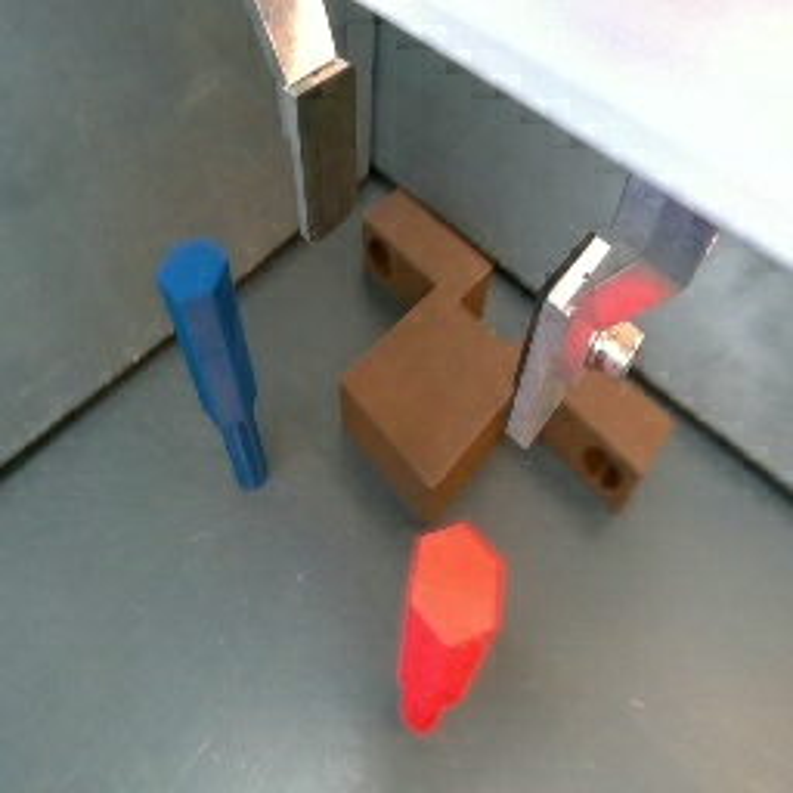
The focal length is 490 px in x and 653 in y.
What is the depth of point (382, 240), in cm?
27.7
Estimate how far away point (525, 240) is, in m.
0.292
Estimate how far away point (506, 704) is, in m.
0.192
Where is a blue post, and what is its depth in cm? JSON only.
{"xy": [196, 286], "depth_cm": 15.3}
